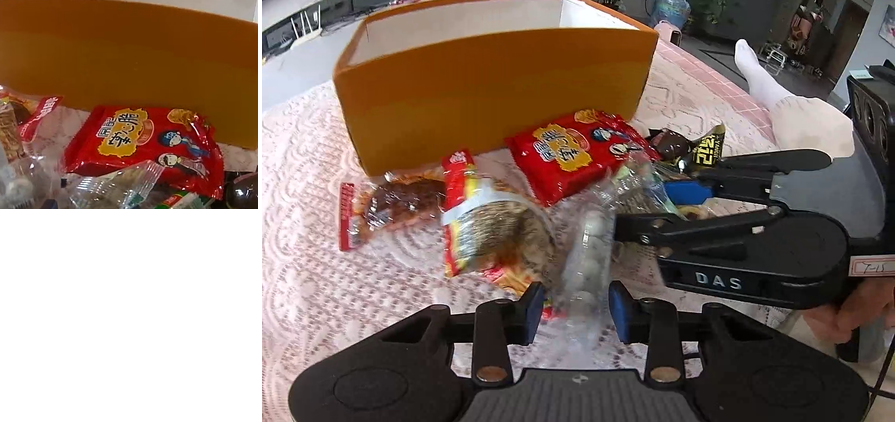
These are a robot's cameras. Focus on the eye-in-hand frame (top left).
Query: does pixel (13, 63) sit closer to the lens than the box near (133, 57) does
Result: No
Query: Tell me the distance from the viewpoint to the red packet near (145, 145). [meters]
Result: About 0.212 meters
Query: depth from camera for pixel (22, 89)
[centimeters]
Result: About 29.6 centimeters
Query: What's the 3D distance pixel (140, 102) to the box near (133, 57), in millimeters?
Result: About 44 millimeters
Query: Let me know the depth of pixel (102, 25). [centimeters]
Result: About 22.9 centimeters
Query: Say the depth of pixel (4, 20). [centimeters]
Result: About 25.2 centimeters
